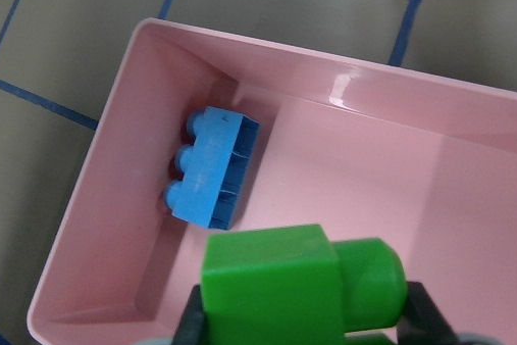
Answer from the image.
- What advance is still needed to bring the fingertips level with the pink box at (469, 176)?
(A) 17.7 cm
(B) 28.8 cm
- A
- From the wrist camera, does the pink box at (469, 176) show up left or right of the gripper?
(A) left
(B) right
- B
